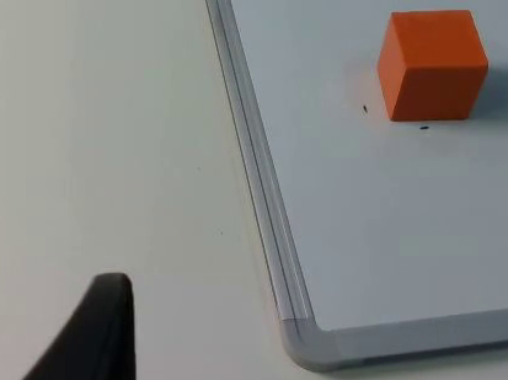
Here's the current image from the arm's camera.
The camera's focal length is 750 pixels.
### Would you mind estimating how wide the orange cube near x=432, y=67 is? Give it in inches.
around 3 in

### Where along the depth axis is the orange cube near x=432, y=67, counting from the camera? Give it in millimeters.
around 439 mm

